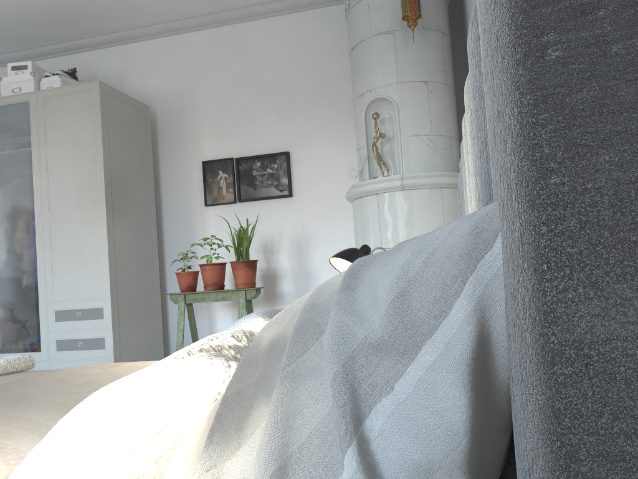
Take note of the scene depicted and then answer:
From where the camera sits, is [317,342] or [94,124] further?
[94,124]

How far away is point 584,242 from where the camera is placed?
0.27 metres

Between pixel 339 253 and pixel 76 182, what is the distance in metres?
2.26

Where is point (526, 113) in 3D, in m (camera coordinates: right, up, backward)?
(0.10, 0.07, -0.28)

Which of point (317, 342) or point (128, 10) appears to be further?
point (128, 10)

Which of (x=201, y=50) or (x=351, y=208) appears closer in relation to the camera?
(x=351, y=208)

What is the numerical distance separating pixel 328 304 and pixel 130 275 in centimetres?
352

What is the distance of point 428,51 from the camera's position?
3142 millimetres

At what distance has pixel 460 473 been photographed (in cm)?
39

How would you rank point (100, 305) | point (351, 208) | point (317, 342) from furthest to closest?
point (351, 208)
point (100, 305)
point (317, 342)

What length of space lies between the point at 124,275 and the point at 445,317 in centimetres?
358

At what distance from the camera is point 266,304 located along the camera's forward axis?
4032 millimetres

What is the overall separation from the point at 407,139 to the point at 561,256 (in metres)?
2.93

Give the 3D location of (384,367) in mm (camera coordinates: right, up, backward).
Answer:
(47, -84, -394)

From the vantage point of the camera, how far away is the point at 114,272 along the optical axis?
11.7ft

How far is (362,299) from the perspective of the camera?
1.39 ft

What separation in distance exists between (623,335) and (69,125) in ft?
12.7

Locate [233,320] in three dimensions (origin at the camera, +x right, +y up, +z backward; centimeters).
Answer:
(-63, -53, -409)

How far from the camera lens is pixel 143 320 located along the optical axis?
385cm

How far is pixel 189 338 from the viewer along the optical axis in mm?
4168

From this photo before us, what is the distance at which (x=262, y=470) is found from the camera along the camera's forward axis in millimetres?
404

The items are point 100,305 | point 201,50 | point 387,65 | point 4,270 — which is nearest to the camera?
point 387,65

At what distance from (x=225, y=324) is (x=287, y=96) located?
68.5 inches
